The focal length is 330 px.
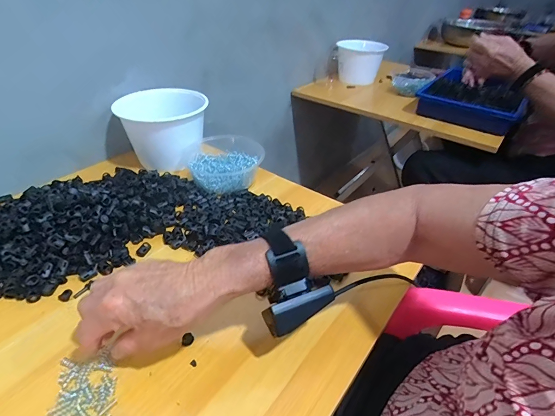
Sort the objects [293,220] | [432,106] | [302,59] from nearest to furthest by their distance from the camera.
[293,220] → [432,106] → [302,59]

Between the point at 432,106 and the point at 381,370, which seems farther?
the point at 432,106

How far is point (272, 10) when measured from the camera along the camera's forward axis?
0.860 m

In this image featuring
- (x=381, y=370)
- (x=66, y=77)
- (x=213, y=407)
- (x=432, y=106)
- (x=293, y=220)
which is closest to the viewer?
(x=213, y=407)

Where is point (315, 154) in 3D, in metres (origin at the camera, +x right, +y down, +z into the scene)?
(0.186, -0.262, 1.627)

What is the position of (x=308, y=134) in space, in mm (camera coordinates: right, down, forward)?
(145, -341, 1536)

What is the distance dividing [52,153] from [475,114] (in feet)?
3.012

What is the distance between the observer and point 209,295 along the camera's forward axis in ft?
0.933

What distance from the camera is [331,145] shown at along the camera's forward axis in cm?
155.6

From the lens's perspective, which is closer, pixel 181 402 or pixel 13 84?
pixel 181 402

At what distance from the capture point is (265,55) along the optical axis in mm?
890

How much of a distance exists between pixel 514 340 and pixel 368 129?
127.7cm

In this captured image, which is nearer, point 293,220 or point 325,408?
point 325,408

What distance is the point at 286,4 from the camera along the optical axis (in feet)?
2.965

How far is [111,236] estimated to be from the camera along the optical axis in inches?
17.92

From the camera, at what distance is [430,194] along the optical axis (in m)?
0.314

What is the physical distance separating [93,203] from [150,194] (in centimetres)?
9.0

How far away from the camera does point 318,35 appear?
40.53 inches

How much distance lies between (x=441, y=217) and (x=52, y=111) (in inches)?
24.86

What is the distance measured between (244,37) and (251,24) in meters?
0.036

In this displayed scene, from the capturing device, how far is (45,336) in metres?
0.359

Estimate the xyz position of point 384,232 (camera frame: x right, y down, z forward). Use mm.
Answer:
(101, 23, 312)

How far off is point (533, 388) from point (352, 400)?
23.7 cm
